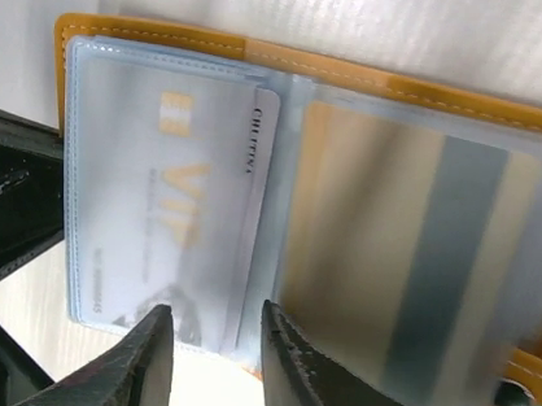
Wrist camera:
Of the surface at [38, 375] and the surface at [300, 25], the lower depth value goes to the surface at [300, 25].
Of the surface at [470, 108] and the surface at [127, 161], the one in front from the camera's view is the surface at [470, 108].
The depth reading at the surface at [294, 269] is 0.138m.
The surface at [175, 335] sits 0.162m from the camera.
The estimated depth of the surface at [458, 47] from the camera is 0.114m.
